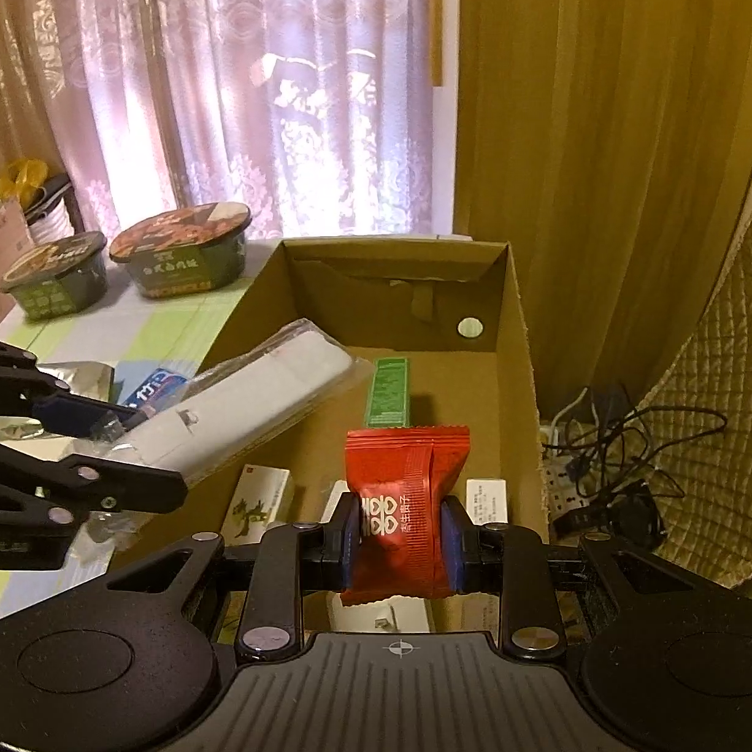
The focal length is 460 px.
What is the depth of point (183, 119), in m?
1.184
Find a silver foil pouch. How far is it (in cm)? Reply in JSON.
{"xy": [78, 379], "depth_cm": 40.9}
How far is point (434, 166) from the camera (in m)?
1.303
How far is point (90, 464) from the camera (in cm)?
12.9
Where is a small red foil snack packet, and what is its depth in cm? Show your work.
Pixel: (404, 499)
Edge pixels: (404, 595), (408, 427)
Size in the image = sqrt((408 - 404)^2 + (595 - 427)^2) = 168 px
Actual size ≈ 5.5 cm
Depth = focal length * actual size / size in the image = 460 * 5.5 / 168 = 15.1 cm
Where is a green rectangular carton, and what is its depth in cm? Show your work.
Pixel: (389, 391)
Edge pixels: (369, 392), (410, 392)
Size in the image = 410 - 369 = 41 px
Actual size ≈ 3.0 cm
Depth = focal length * actual size / size in the image = 460 * 3.0 / 41 = 33.7 cm
